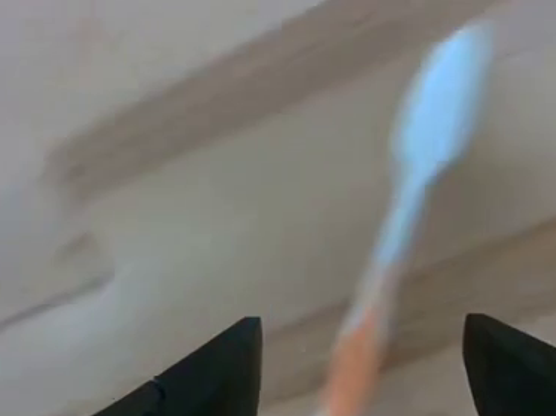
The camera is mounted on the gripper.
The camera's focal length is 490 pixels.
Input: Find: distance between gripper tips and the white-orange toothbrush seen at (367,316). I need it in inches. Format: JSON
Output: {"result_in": 1.2}
